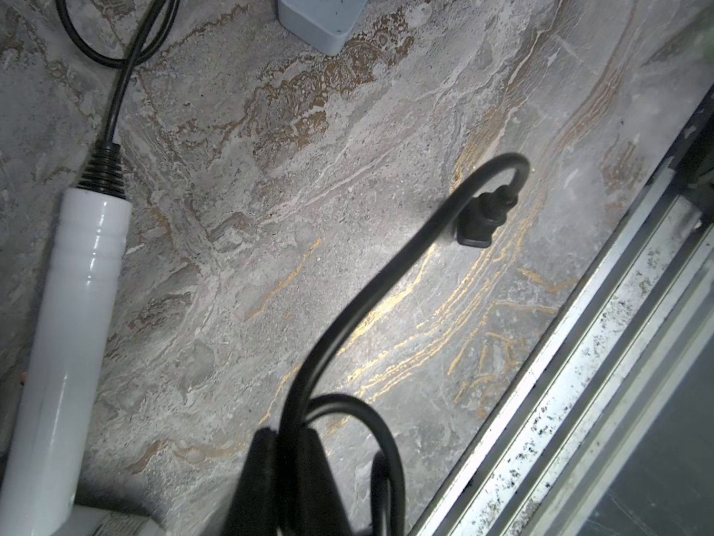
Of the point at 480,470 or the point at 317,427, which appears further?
the point at 480,470

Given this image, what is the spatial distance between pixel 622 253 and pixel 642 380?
0.078 meters

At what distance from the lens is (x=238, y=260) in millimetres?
203

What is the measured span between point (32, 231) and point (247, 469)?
19.9 centimetres

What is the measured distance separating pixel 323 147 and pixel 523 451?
222mm

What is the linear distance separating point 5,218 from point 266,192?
15.2cm

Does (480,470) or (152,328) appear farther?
(480,470)

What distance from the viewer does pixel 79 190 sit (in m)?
0.153

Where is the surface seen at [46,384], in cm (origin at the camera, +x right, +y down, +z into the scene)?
(-15.3, 5.4, 15.1)

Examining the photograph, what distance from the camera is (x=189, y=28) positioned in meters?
0.183

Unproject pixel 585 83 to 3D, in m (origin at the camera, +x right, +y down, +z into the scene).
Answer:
(0.137, -0.107, 0.243)

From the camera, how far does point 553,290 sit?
253 mm

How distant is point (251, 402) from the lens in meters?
0.214

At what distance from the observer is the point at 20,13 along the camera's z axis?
0.160 m

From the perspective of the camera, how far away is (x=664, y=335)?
27.1 cm

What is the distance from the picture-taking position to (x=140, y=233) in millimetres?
188

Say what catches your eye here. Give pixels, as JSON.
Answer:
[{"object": "plug", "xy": [482, 217]}, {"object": "thin black cord", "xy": [366, 290]}]
